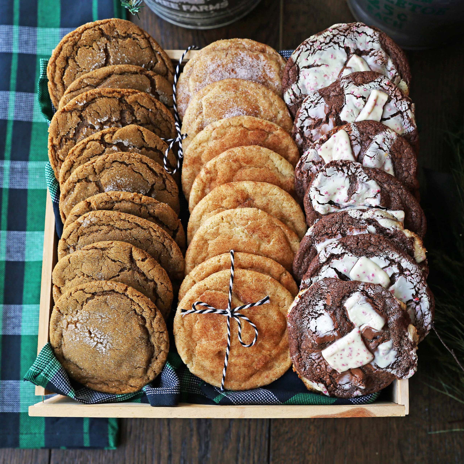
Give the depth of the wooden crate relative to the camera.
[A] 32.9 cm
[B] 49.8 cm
B
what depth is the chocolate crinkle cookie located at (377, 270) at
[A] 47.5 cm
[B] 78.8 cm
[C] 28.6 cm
A
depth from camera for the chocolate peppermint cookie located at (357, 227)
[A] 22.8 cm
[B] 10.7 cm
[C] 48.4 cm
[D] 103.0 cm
C
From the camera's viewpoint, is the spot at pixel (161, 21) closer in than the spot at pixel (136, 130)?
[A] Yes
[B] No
B
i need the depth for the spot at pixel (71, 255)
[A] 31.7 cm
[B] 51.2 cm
B
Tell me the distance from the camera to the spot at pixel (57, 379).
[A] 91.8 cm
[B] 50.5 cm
B
